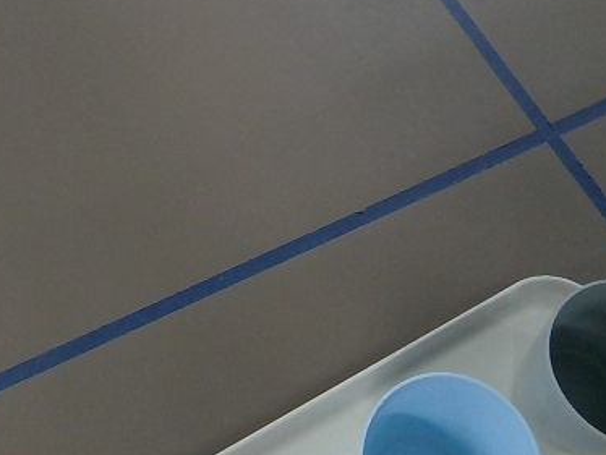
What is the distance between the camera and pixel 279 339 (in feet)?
1.422

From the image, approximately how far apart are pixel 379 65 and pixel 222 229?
0.158 m

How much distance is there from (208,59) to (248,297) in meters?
0.172

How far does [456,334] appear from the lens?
1.430ft

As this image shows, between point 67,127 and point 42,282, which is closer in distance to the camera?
point 42,282

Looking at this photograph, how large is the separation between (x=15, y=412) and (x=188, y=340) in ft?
0.336

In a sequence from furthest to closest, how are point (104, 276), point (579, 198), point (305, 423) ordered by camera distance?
point (579, 198)
point (104, 276)
point (305, 423)

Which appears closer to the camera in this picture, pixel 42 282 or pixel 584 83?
pixel 42 282

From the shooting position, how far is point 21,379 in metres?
0.417

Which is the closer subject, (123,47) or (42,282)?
(42,282)

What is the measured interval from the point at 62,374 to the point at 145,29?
242 mm

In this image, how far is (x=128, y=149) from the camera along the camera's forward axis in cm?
47.7

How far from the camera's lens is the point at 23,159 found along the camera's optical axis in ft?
1.543

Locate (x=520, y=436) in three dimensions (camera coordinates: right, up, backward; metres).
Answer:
(0.095, -0.091, -0.344)

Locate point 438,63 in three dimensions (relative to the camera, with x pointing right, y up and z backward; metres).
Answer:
(0.091, 0.110, -0.512)

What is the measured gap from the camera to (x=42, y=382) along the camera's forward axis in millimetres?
417

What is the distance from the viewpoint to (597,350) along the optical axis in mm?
422

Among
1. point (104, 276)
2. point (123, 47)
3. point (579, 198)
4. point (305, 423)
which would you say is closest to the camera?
point (305, 423)

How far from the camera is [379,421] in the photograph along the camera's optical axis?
392 millimetres

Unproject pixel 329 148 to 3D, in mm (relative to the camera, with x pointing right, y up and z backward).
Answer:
(17, 51, -483)

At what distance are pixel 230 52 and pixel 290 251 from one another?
15.1 centimetres

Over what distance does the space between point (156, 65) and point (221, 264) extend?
152 mm

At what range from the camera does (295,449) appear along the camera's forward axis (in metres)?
0.409
